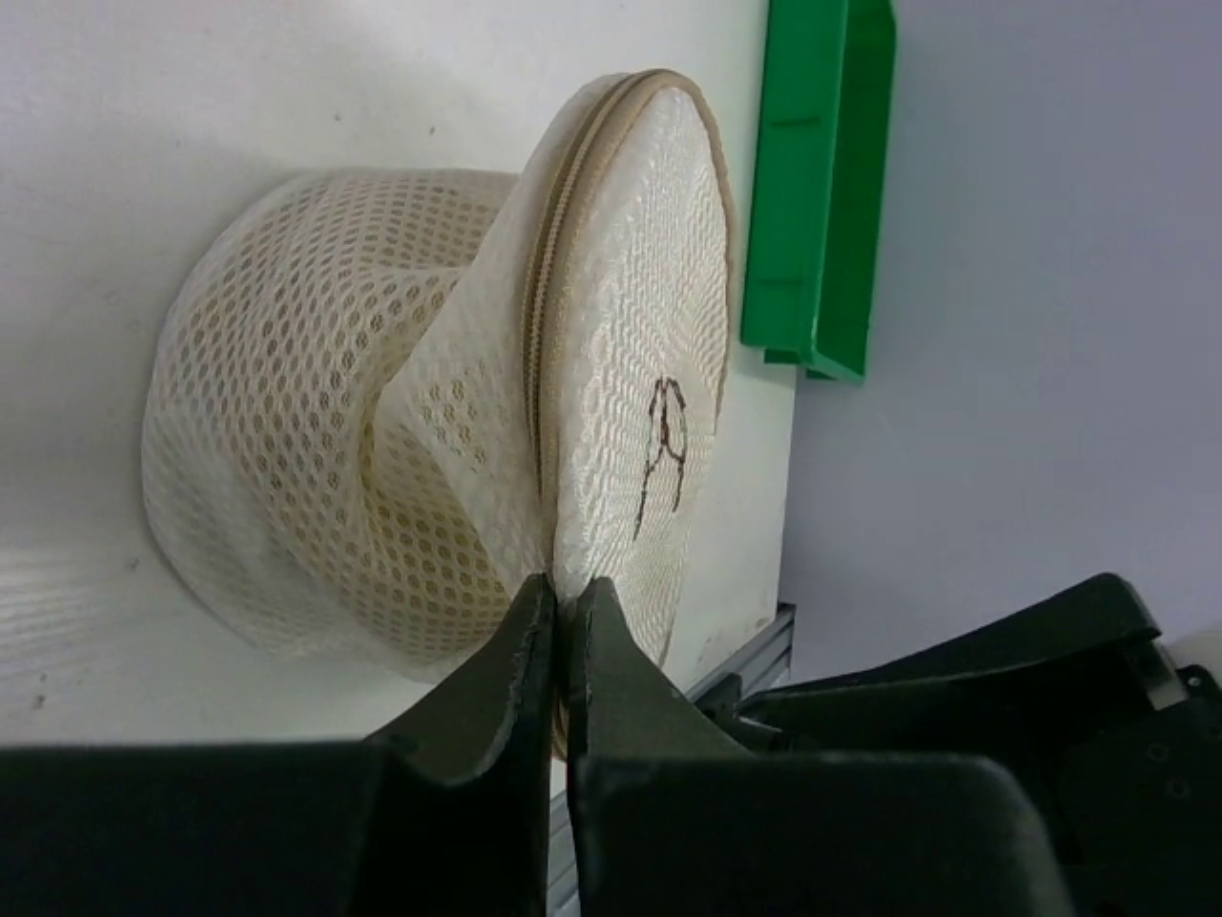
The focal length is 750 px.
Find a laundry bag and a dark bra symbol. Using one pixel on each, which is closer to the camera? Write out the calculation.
Laundry bag: at (434, 390), depth: about 14.3 cm
Dark bra symbol: at (669, 409), depth: about 17.6 cm
Compare the depths: 14.3 < 17.6
Closer to the camera: laundry bag
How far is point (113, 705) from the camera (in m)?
0.188
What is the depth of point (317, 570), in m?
0.180
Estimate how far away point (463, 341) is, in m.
0.139
